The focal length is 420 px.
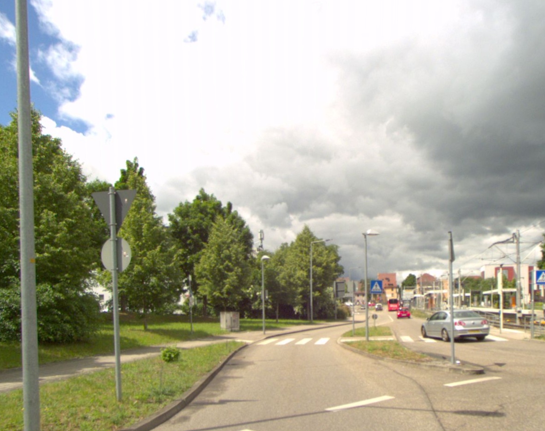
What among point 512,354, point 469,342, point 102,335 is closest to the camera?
point 512,354

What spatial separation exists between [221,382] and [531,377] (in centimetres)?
753

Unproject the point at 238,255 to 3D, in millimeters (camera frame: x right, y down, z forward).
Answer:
(-2374, 2973, 31191)

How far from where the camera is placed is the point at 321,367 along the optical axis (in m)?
12.3

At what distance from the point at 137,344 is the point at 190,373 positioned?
349 inches

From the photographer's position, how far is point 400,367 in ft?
36.5

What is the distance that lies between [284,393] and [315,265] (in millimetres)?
35952

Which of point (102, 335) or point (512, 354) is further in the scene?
point (102, 335)

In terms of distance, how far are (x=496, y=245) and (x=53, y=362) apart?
34.9 m

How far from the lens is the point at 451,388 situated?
786cm

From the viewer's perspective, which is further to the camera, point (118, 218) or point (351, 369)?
point (351, 369)

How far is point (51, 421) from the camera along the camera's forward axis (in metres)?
6.02

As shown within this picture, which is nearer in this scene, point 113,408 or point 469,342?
point 113,408

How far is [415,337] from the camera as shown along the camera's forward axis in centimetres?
2097

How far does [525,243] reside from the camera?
3502cm

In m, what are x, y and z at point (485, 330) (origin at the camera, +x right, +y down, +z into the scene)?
(8.71, 4.56, 16.02)

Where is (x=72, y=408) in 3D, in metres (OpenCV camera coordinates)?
(-3.34, 3.19, 6.80)

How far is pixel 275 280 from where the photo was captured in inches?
1513

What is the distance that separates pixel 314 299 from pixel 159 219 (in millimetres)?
27071

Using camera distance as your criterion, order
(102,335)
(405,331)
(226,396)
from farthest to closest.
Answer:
(405,331), (102,335), (226,396)

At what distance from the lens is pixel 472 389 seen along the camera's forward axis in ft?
25.2

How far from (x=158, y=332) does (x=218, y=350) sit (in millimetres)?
7614

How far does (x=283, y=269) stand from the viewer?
3961cm
